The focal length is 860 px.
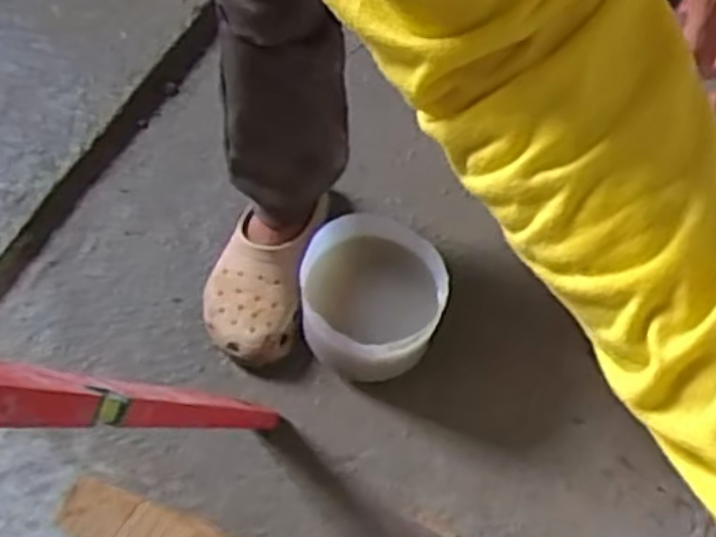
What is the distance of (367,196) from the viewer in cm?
106.7

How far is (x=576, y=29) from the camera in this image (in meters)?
0.320

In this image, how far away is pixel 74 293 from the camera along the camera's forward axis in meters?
1.020

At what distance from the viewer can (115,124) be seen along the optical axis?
1134 mm

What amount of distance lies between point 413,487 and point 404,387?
111 millimetres

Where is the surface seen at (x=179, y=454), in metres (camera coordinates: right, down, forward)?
(-0.198, 0.207, 0.945)

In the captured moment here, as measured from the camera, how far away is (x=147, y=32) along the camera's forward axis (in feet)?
4.024

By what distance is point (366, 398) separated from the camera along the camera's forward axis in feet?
3.182

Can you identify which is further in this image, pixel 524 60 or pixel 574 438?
pixel 574 438

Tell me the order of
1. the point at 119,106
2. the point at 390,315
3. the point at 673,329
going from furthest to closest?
the point at 119,106 > the point at 390,315 > the point at 673,329

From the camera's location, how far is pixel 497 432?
96.6 cm

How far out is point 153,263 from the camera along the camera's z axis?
1050mm

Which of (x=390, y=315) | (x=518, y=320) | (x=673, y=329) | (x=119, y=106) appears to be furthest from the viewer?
(x=119, y=106)

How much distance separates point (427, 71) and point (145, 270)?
789 mm

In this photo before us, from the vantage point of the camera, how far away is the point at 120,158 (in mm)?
1106

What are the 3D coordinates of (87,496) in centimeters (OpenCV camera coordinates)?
(-29.3, 24.8, 92.0)

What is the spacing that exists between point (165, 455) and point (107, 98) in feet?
1.631

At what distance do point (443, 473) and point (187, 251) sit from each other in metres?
0.409

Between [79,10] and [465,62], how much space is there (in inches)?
42.28

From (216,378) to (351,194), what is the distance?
27.8cm

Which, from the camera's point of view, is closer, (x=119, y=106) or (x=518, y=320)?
(x=518, y=320)

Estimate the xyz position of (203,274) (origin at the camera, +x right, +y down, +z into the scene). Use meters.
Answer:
(-0.189, 0.008, 1.046)

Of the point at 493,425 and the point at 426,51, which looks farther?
the point at 493,425
